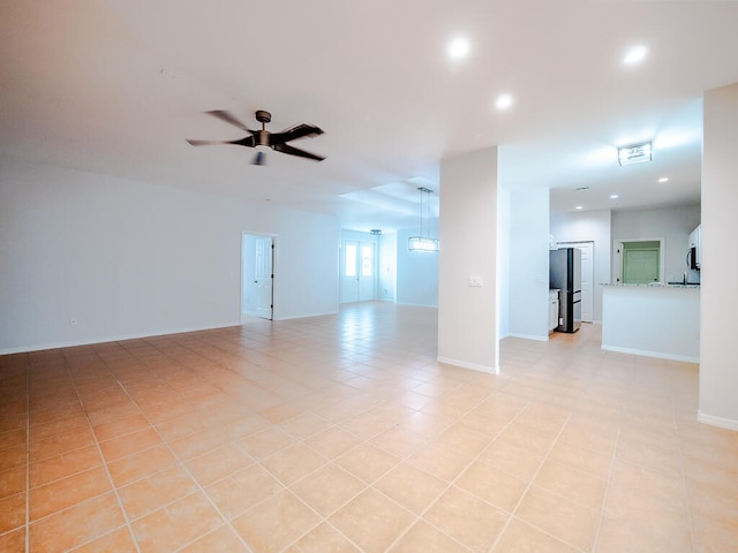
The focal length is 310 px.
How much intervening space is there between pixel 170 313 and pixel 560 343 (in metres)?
7.28

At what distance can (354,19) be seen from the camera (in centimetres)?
194

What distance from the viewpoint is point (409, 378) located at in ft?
12.1

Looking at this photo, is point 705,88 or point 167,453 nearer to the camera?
point 167,453

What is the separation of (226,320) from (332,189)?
3687mm

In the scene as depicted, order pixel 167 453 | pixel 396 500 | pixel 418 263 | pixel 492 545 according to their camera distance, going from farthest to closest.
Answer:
pixel 418 263 > pixel 167 453 > pixel 396 500 > pixel 492 545

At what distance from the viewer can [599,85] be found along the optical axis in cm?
257

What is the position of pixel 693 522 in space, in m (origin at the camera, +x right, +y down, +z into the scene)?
(1.67, 1.27, 1.62)

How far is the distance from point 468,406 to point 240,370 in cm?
274

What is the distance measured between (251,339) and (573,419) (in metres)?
4.89

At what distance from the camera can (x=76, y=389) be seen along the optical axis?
329 cm

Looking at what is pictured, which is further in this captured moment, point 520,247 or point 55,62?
point 520,247

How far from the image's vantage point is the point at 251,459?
212cm

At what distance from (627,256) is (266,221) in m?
9.60

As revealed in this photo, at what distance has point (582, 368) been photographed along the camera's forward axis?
417cm

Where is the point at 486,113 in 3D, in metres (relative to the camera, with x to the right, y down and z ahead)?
(1.13, -1.58, 3.04)

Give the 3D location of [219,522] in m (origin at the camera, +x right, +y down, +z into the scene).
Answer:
(-0.75, 1.24, 1.58)

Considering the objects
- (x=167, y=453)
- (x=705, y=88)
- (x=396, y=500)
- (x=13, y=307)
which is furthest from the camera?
(x=13, y=307)

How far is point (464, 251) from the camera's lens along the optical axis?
410 cm

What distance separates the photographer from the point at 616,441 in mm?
2371

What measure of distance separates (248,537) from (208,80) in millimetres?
3130

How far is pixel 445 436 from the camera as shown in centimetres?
243
